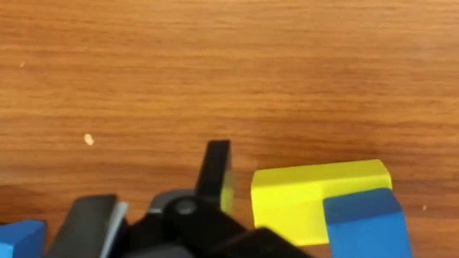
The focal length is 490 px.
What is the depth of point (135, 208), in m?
0.249
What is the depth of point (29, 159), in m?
0.249
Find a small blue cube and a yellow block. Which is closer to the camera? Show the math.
Small blue cube: at (368, 233), depth ≈ 18.0 cm
Yellow block: at (289, 197), depth ≈ 21.0 cm
Comparison: 18.0 < 21.0
Answer: small blue cube
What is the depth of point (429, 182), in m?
0.238
